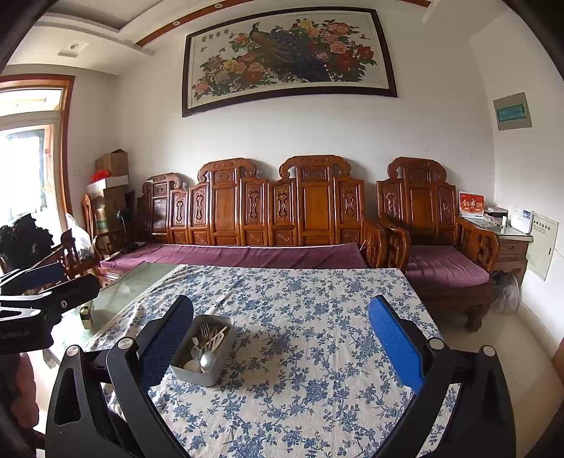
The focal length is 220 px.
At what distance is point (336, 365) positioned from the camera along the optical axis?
0.432m

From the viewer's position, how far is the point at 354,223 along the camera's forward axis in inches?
58.17

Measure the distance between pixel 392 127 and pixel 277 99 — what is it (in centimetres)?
90.8

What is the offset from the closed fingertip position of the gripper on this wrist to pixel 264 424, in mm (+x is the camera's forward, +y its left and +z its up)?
(166, 32, -313)

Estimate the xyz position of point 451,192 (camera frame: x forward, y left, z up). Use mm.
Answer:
(1282, -1330, 354)

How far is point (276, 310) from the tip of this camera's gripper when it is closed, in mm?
568

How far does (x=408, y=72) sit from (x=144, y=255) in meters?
2.629

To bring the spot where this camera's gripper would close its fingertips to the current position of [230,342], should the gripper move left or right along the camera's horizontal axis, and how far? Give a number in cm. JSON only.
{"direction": "left", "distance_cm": 12.9}

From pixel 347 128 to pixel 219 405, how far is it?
168.9cm

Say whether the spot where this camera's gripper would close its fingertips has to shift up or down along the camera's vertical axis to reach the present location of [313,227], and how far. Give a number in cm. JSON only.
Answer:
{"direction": "up", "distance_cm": 11.4}

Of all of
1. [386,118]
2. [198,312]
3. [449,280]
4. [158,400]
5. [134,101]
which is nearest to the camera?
[158,400]

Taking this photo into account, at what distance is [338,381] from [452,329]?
3.317 ft

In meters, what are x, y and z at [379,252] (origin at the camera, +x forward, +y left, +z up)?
(0.945, -0.465, -0.068)

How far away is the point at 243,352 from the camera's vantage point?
1.622 feet

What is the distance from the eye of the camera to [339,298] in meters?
0.706

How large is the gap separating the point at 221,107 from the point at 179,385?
1854 millimetres

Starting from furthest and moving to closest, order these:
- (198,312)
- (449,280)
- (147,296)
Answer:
(449,280) → (147,296) → (198,312)

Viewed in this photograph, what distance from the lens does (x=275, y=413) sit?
321 mm

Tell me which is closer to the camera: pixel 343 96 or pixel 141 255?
pixel 343 96

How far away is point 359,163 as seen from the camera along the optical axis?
1.462m

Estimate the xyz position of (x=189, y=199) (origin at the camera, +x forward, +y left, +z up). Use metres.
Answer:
(1.733, 0.781, 0.332)

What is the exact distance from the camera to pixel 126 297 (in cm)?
72.2

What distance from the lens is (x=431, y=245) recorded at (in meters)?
1.343

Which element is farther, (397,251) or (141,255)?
(141,255)

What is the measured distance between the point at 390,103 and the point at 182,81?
1823 mm

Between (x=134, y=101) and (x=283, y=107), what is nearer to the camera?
(x=283, y=107)

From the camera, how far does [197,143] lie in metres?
1.654
